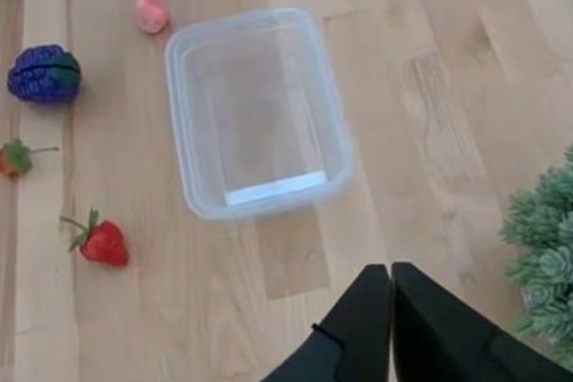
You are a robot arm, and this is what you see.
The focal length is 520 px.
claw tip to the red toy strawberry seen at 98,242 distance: 0.321 m
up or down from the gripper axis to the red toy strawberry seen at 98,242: down
